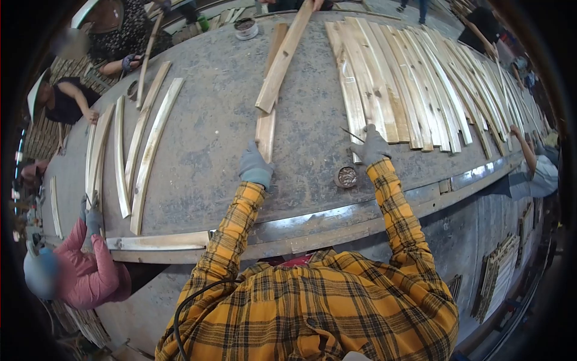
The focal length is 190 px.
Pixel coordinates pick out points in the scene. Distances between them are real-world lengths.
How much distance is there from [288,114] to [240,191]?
10.76 inches

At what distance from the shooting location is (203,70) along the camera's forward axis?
0.545m

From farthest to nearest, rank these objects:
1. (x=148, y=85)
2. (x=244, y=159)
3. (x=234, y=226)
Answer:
(x=148, y=85) > (x=244, y=159) > (x=234, y=226)

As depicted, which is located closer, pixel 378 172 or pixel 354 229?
pixel 378 172

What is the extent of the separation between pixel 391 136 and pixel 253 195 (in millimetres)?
430

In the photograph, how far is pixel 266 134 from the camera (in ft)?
1.636

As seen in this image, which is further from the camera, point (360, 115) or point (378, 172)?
point (360, 115)

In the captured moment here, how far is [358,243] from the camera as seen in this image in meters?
1.225

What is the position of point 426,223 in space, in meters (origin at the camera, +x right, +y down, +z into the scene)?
(1.161, 0.359, 1.236)

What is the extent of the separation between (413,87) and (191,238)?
2.935 feet

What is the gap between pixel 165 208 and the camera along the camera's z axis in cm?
50.8

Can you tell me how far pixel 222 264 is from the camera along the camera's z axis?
1.088 feet

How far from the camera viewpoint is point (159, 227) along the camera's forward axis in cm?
49.7

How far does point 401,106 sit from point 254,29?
0.604 m

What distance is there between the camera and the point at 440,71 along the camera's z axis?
1.617 feet

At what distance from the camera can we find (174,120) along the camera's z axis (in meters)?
0.533

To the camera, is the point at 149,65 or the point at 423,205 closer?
the point at 423,205

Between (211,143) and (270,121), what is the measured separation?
0.635 feet

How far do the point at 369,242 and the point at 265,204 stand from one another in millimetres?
1100

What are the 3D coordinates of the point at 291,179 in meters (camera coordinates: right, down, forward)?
(0.003, -0.006, 0.511)

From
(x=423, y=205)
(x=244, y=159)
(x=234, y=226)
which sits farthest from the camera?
(x=423, y=205)

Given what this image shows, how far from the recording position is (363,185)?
1.637ft

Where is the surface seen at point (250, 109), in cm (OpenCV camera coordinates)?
(-12.2, -22.0, 52.9)
